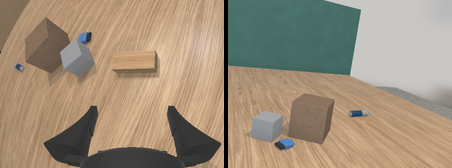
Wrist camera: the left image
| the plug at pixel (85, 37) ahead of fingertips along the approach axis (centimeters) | 19.2 |
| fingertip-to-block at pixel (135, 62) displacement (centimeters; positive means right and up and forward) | (+0.4, +0.3, +10.2) |
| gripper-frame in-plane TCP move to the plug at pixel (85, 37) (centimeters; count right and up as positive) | (-10.0, +2.1) |
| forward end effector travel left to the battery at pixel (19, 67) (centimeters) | 22.7 |
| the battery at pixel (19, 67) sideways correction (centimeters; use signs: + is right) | -35.1 |
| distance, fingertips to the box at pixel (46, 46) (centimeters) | 22.1 |
